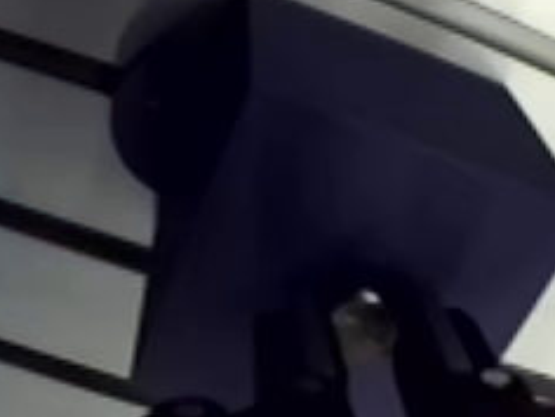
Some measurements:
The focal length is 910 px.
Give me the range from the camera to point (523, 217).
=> about 17.7 centimeters
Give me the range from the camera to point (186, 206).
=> about 18.5 centimeters
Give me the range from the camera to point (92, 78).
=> about 23.8 centimeters
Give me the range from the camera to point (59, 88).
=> about 23.5 centimeters
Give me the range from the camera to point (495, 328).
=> about 18.8 centimeters
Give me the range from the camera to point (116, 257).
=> about 26.3 centimeters
